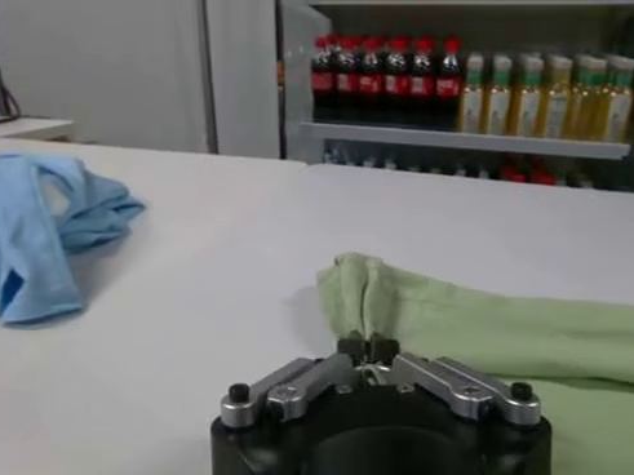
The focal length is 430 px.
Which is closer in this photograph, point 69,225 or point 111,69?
point 69,225

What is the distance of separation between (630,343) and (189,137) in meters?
2.184

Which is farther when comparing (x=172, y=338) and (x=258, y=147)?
(x=258, y=147)

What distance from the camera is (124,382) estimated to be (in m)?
0.216

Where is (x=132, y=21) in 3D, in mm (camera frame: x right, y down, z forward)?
(-859, -1008, 2039)

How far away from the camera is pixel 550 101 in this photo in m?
1.076

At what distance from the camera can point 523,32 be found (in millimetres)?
1297

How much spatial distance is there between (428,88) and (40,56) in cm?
210.6

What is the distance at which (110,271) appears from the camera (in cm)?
31.7

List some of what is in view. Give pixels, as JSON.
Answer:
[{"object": "green shirt", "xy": [546, 347]}]

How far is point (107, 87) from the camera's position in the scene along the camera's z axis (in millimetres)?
2214

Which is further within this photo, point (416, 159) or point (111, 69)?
point (111, 69)

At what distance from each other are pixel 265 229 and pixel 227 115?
1.799 meters

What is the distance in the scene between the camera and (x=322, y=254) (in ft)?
1.122

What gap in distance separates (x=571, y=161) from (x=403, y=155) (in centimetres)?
52.6

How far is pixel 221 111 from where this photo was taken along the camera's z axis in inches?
80.82

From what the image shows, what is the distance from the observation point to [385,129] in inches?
47.14

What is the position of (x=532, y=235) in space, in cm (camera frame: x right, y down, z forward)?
(19.6, -0.2, 37.5)
